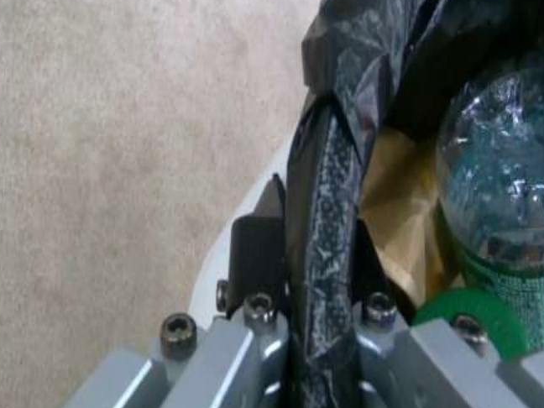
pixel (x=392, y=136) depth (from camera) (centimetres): 18
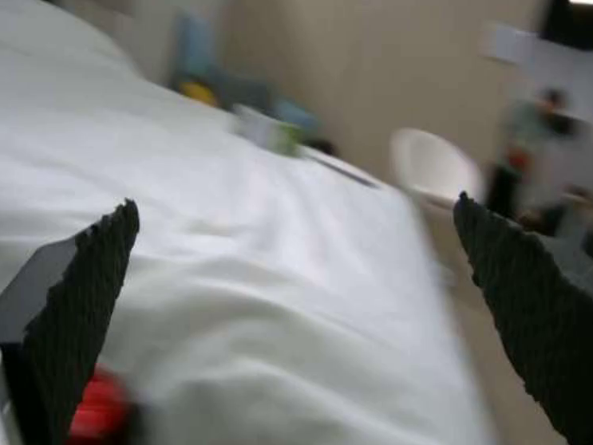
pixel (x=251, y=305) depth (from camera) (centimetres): 35
